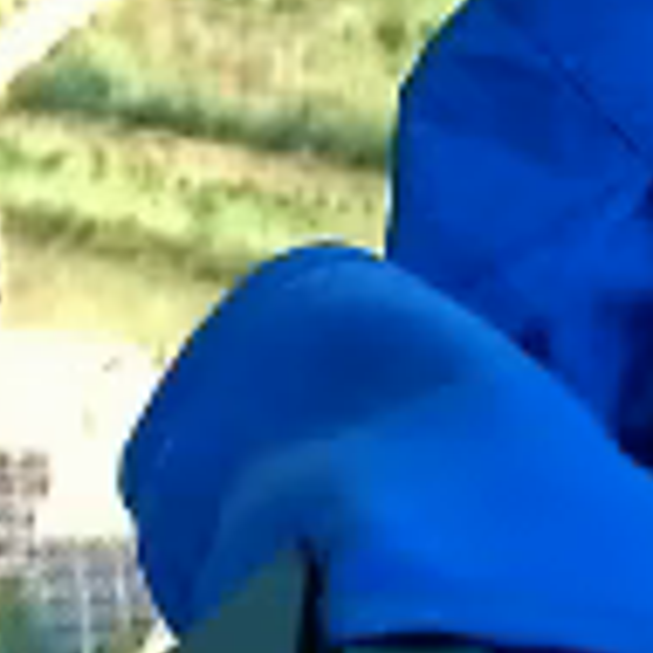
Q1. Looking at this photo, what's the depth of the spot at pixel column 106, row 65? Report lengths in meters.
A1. 0.314 meters

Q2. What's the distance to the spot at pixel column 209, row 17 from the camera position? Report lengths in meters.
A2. 0.318 meters

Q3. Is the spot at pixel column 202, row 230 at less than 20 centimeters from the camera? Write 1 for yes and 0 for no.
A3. 0

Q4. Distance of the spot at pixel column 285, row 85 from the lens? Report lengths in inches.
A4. 12.8 inches

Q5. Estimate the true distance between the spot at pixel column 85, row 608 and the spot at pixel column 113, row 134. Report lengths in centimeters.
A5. 10.1 centimeters

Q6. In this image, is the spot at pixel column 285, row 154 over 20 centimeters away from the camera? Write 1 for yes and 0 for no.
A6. 1

